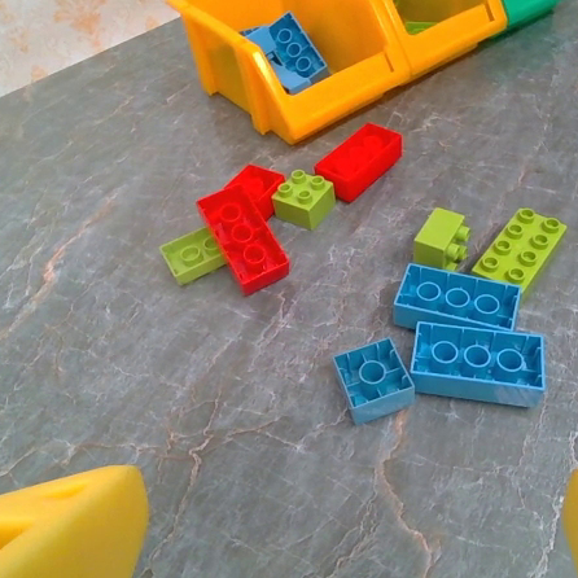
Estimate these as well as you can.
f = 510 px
How far is the red studded plastic brick seen at column 355, row 165 from the fingertips, broken down into sideways, up-down and forward-back?
=> 0.0 centimeters right, 0.2 centimeters up and 29.8 centimeters forward.
How much reach is still needed along the approach axis to get level with the blue brick seen at column 459, row 362?
=> About 15.1 centimeters.
does the gripper's pointing line pass within 4 centimeters of the blue brick seen at column 459, row 362
=> No.
How much lateral travel brings the tool tip in line with the green lego seen at column 519, row 252?
=> 9.7 centimeters right.
